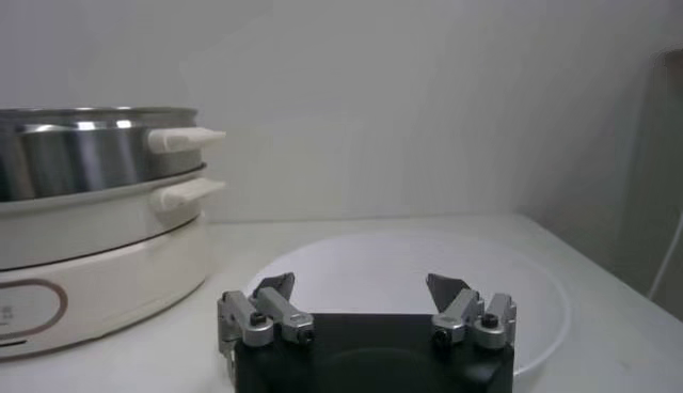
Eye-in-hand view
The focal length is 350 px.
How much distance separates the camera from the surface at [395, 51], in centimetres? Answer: Estimated at 60.6 centimetres.
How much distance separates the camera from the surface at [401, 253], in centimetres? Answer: Estimated at 48.1 centimetres.
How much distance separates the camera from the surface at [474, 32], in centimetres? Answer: Estimated at 58.4 centimetres.
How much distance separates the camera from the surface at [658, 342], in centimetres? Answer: Estimated at 28.6 centimetres.
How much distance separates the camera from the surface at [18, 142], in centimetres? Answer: Estimated at 27.9 centimetres.
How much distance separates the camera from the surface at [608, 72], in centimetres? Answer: Estimated at 58.0 centimetres.
